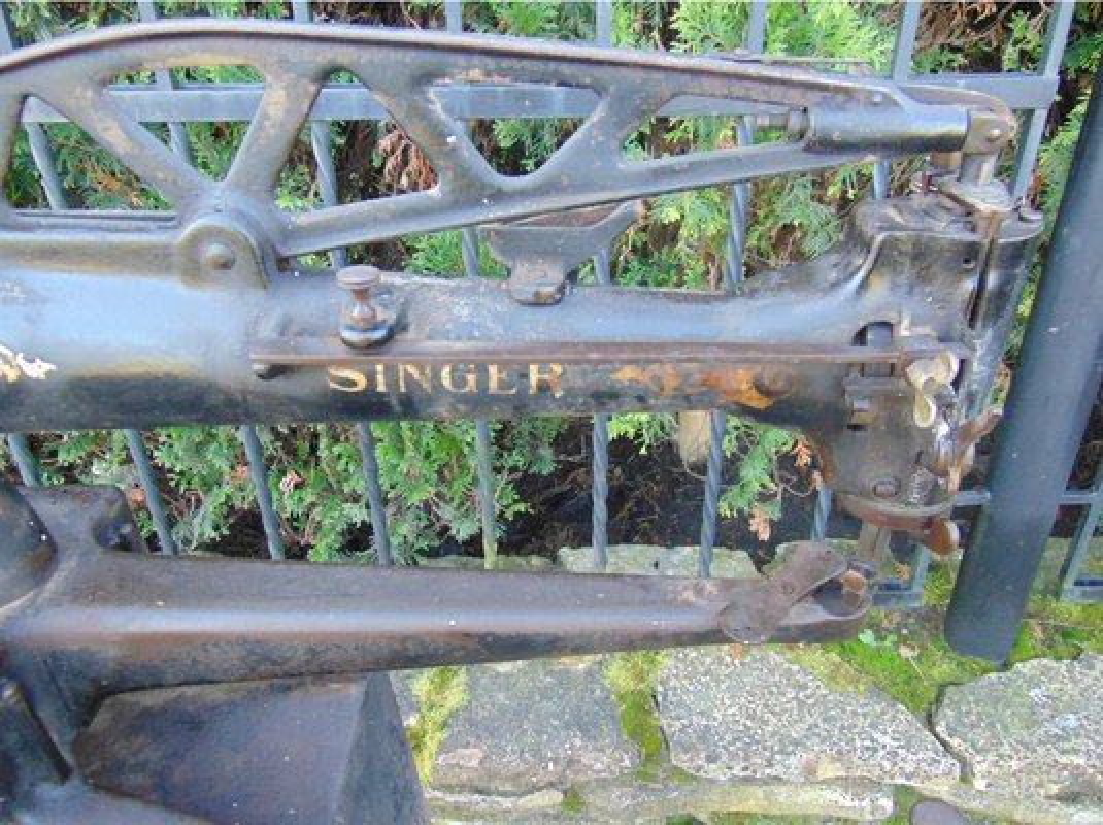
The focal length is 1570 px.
Question: What is the maximum extent of the stone paving slab near <788, 724>?
[A] 0.376 meters
[B] 0.188 meters
Answer: B

Question: Camera distance of the stone paving slab near <788, 724>?
[A] 0.251 meters
[B] 1.882 meters
[C] 0.961 meters
[D] 0.491 meters
Answer: C

